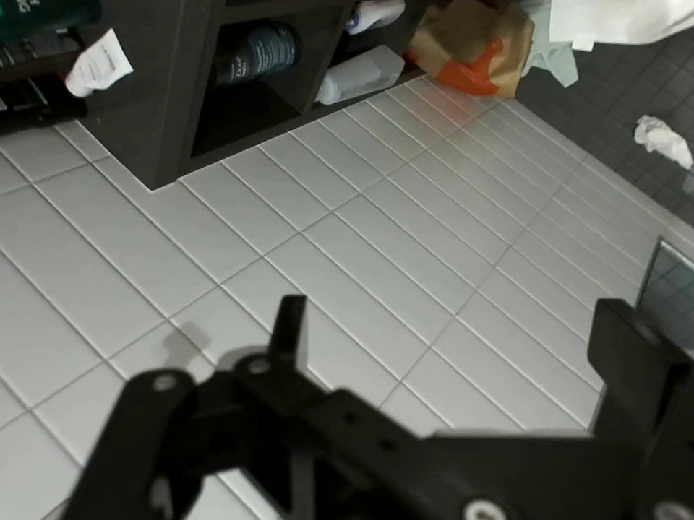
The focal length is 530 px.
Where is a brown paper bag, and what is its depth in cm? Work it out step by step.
Location: (469, 37)
Opposite edges: (417, 27), (528, 57)
Apparent size = √((528 − 417)² + (57 − 27)²) = 115 px
Physical size ≈ 21.9 cm
Distance = focal length × physical size / apparent size = 530 × 21.9 / 115 = 100.9 cm
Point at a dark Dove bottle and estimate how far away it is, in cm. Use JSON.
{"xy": [260, 54], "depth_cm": 73.0}
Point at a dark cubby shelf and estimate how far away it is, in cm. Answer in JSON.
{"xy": [139, 108], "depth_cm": 60.4}
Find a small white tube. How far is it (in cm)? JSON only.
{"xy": [98, 67], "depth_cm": 59.0}
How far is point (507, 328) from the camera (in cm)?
76.7
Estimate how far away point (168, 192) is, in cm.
67.9
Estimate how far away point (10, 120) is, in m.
0.604
